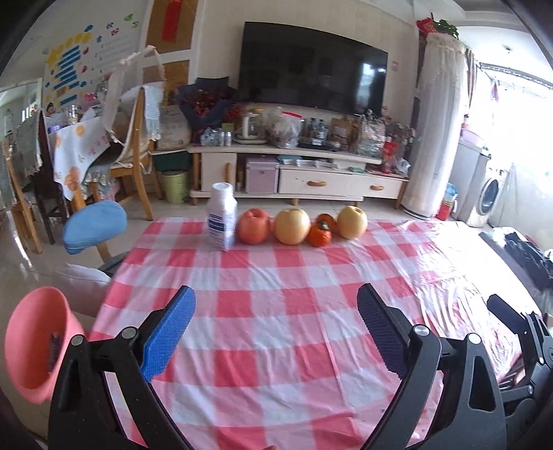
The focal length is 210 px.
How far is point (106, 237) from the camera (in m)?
0.55
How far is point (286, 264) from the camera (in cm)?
42.1
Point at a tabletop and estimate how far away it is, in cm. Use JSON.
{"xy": [277, 312], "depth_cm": 32.1}
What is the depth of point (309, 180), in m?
1.51
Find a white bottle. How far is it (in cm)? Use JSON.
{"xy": [222, 222], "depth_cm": 39.9}
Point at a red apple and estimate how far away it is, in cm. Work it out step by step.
Pixel: (255, 226)
Edges: (253, 208), (253, 244)
Size in pixels = 244 − 208 = 36 px
True size ≈ 7.8 cm
Distance from the camera = focal length × true size / size in pixels = 210 × 7.8 / 36 = 45.5 cm
